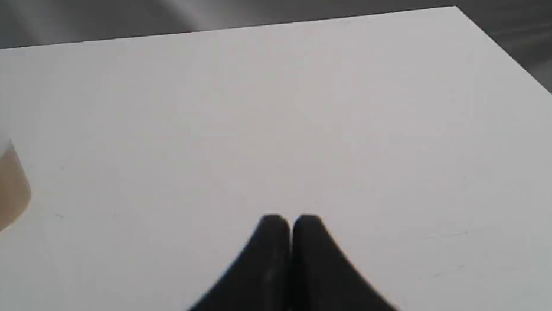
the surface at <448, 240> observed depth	36.2 cm
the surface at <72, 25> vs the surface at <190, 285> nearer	The surface at <190, 285>
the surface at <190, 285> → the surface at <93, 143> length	19.0 cm
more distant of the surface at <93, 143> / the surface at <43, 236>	The surface at <93, 143>
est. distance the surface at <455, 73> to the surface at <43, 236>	42.9 cm
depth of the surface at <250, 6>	115.2 cm
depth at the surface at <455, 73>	56.7 cm
